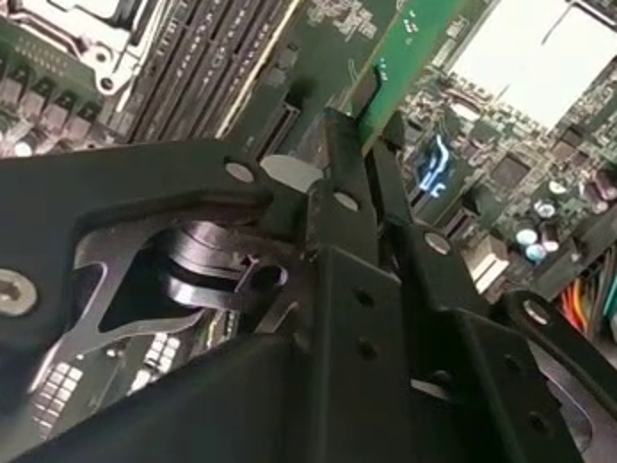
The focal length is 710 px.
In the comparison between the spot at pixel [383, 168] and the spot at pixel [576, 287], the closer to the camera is the spot at pixel [383, 168].
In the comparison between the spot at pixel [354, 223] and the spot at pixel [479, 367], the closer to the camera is the spot at pixel [479, 367].
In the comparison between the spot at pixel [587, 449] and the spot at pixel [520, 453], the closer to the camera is the spot at pixel [520, 453].
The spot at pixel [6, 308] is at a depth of 73 mm.
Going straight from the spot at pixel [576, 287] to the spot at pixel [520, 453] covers 206 mm.
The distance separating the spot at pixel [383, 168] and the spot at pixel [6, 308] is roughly 96 mm.
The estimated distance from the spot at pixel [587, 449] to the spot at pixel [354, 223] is 50 mm.
